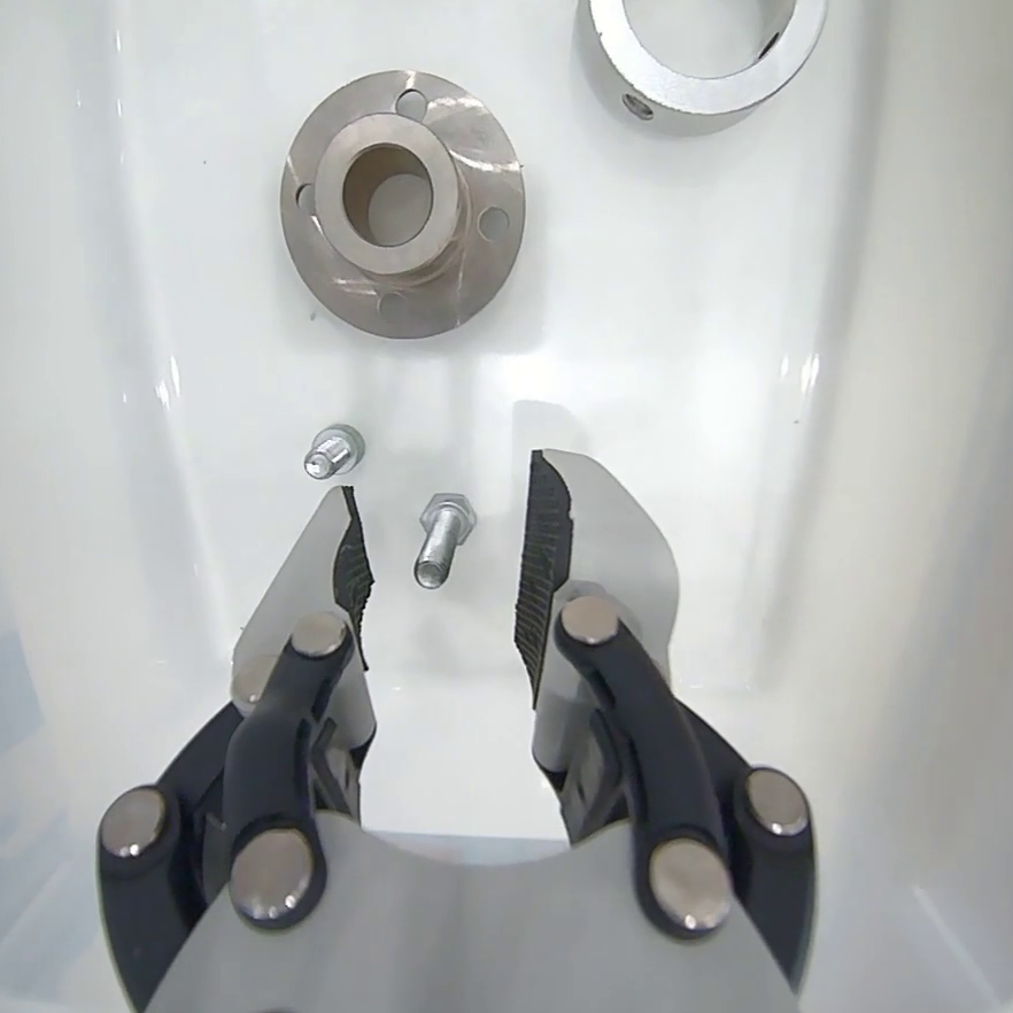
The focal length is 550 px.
Let me know whether the round steel flange at column 395, row 128 exceeds 10 centimetres in width. No.
How far back from the lens is the small silver bolt at column 339, row 447? No need to be exact. Don't use digits. Fourteen centimetres.
Please determine how far apart the small silver bolt at column 339, row 447 and the round steel flange at column 395, row 128 are. No need to be exact. Don't use digits. Seven centimetres.
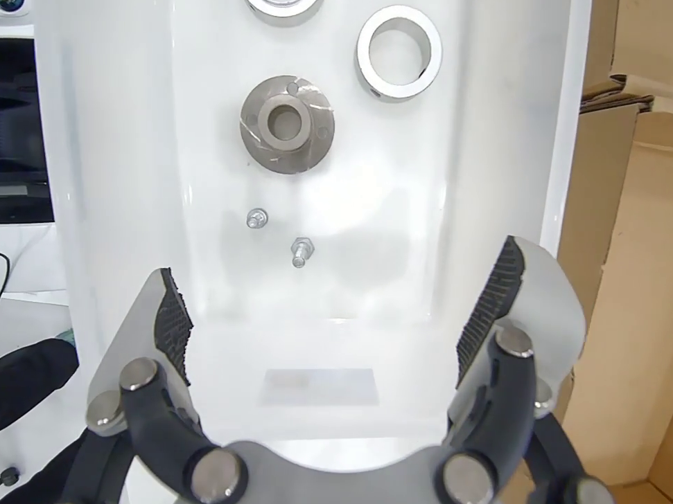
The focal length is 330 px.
How far back from the lens is the round steel flange at column 287, row 120? No need to be exact. Don't use digits. Nineteen centimetres.
Please determine how far apart the small silver bolt at column 302, row 248 and the round steel flange at column 287, row 120 are. No need to be exact. Don't use digits. Eight centimetres.
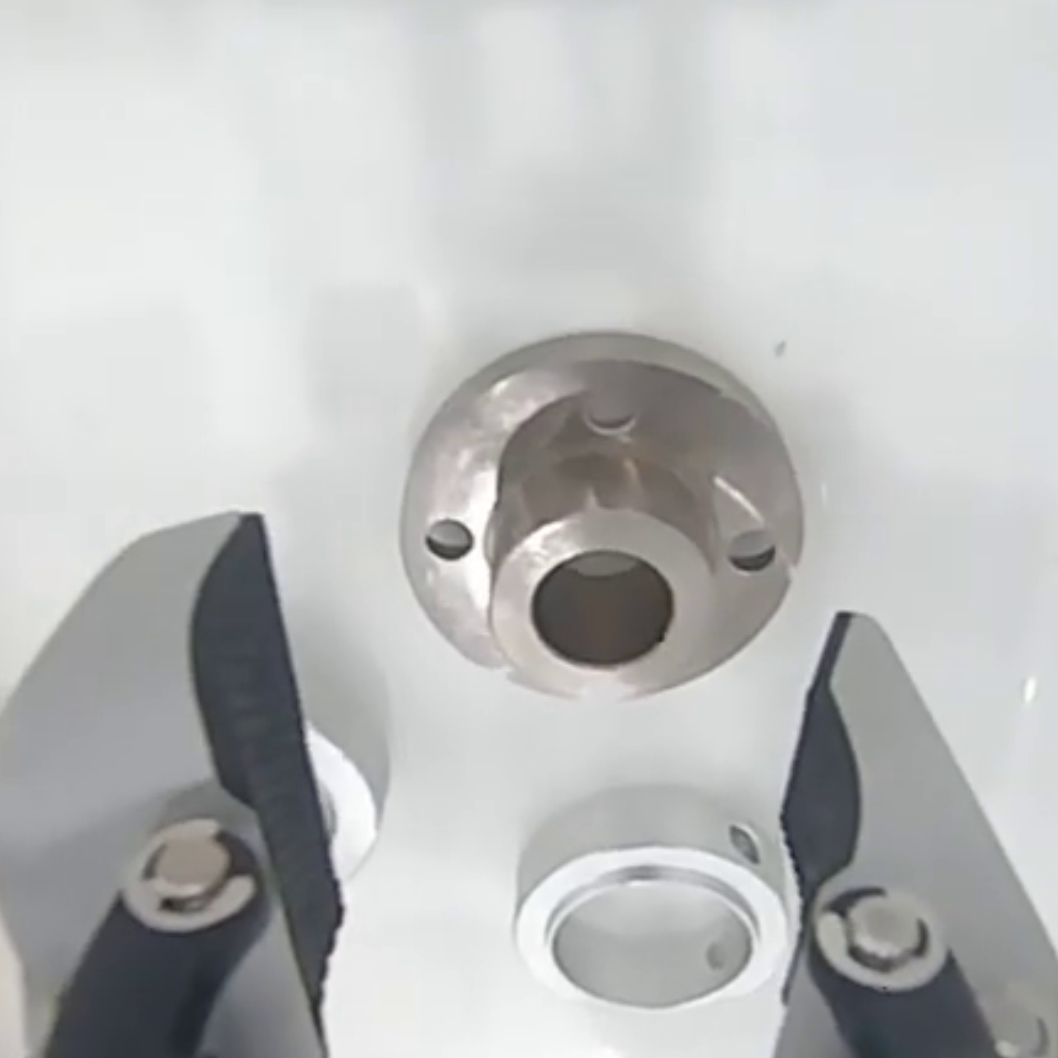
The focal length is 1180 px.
How far back from the lens is the metal flanged hub at column 606, row 520? No need to be exact. Don't use digits. Fifteen centimetres.
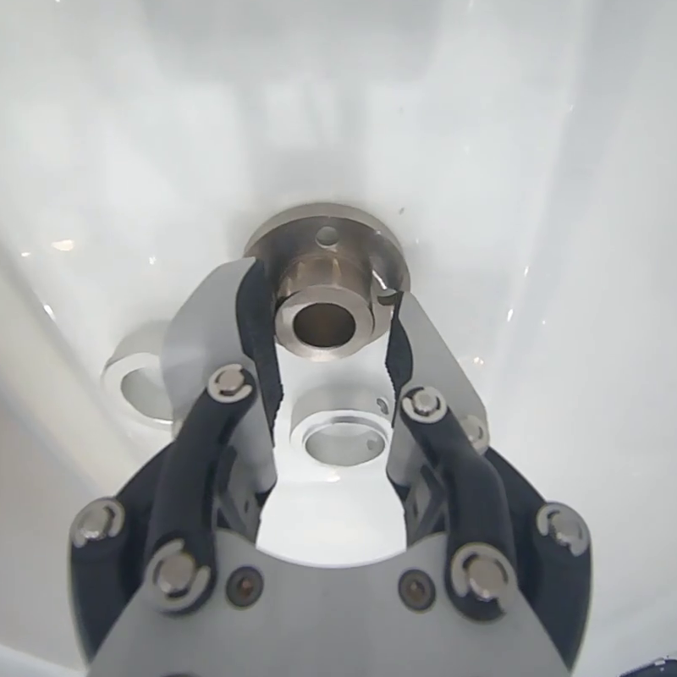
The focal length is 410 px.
How far back from the lens is the metal flanged hub at column 334, row 266? No need to be exact. Don't use digits. Twelve centimetres.
